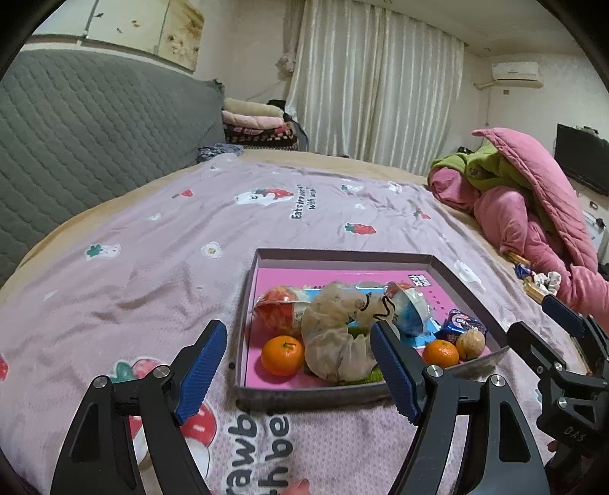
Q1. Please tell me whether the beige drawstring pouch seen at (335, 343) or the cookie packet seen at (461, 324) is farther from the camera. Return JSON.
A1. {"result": "cookie packet"}

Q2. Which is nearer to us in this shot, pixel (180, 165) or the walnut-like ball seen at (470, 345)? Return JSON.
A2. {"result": "walnut-like ball seen at (470, 345)"}

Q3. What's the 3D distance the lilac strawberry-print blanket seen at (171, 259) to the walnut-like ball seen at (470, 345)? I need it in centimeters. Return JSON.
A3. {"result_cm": 39.4}

